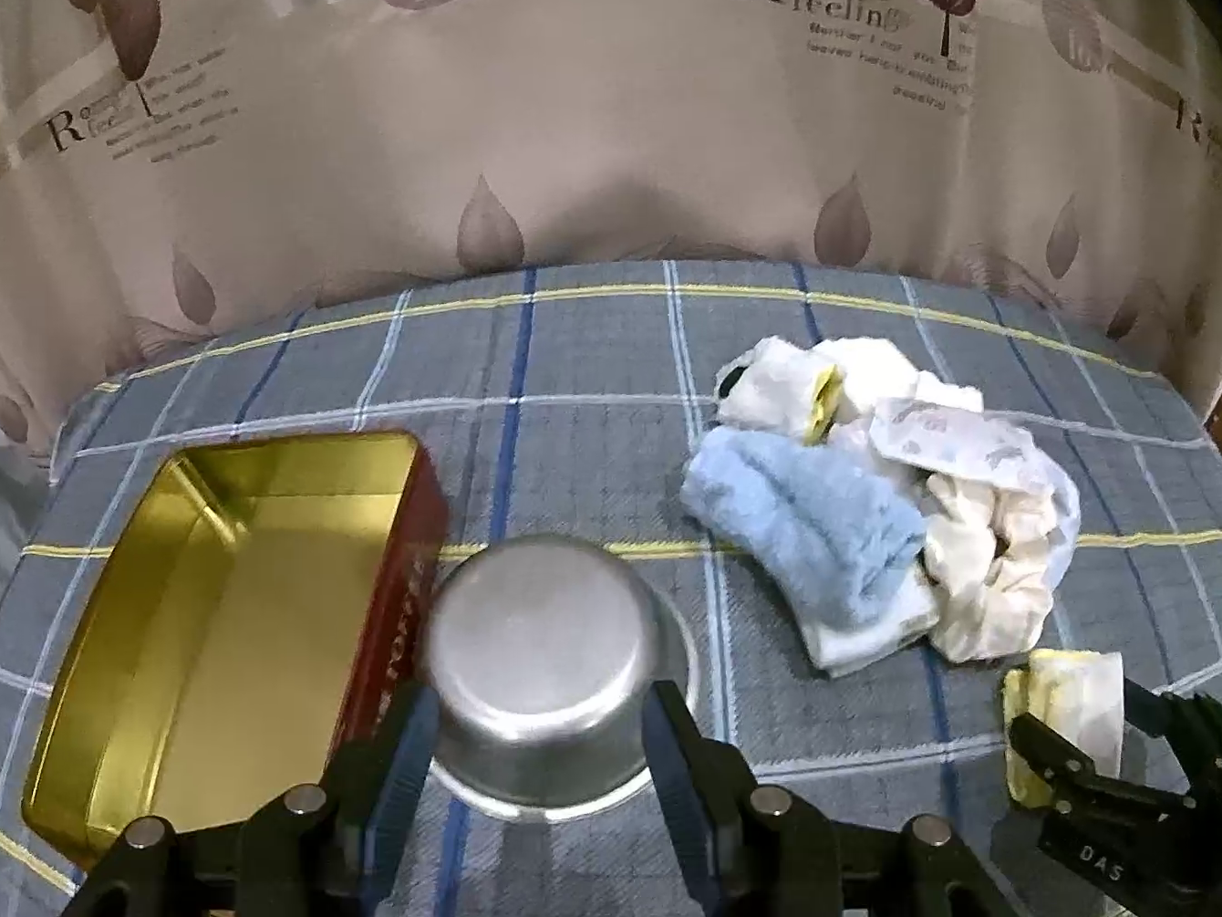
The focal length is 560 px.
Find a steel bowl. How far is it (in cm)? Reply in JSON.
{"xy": [548, 642], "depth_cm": 19.9}
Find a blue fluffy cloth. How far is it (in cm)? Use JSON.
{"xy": [822, 523], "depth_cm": 20.5}
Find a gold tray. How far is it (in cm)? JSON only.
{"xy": [250, 621], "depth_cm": 26.5}
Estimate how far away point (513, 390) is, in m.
0.34
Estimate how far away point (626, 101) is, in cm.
29.0
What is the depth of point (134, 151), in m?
0.29
